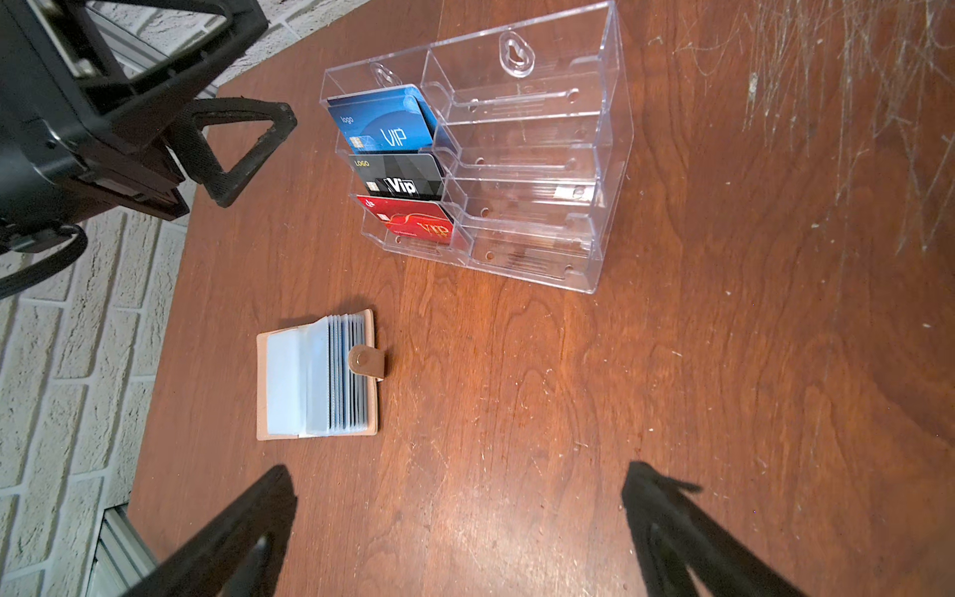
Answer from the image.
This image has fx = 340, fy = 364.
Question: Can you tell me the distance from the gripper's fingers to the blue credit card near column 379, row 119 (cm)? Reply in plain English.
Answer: The gap from the gripper tips to the blue credit card near column 379, row 119 is around 21.0 cm.

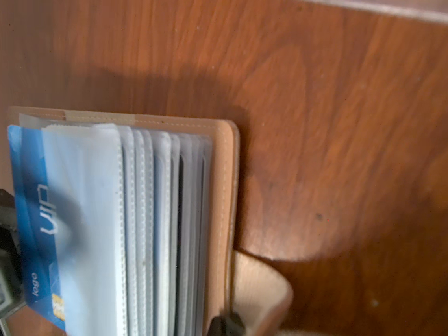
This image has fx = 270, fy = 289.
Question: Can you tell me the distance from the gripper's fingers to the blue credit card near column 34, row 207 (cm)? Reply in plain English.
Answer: The gap from the gripper tips to the blue credit card near column 34, row 207 is around 10.1 cm.

